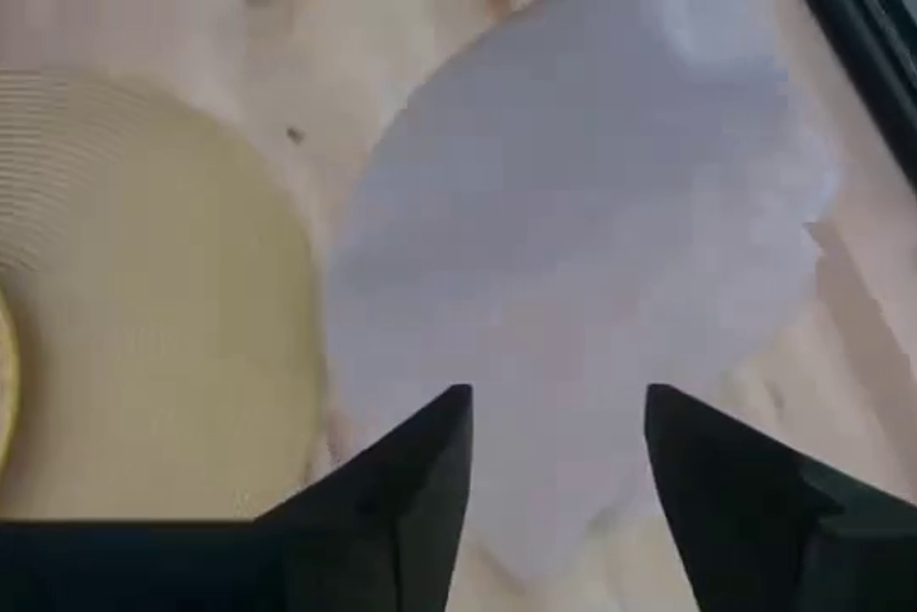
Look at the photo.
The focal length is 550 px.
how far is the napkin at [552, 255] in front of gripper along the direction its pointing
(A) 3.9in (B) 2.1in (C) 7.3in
C

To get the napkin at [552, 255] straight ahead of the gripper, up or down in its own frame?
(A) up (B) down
B

